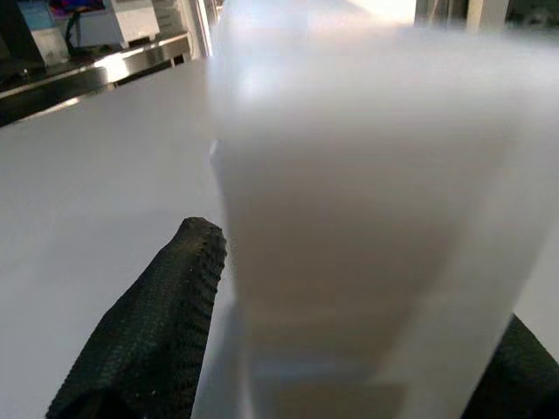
How far away does the spot at (x=88, y=361) sit from the point where this was shot? [centimeters] Digits only. -> 5.7
Does the spot at (x=146, y=292) appear closer to the camera than the spot at (x=40, y=35) in this picture? Yes or no? -> yes
For this image, determine the depth of the spot at (x=125, y=41). [centimeters] Digits only. -> 103.1
Work out how far the spot at (x=173, y=310) is from the spot at (x=146, y=292). [centimeters] Digits only. -> 0.6
For this image, determine the depth of the spot at (x=173, y=310). [centimeters] Digits only. -> 6.4
